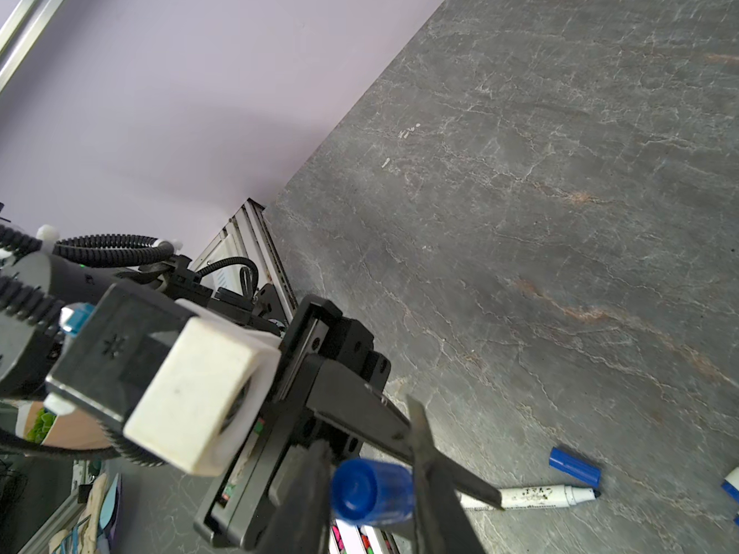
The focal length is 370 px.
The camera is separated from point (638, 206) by 13.2 in.
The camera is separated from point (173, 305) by 4.0 in.
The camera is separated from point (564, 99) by 16.2 in.
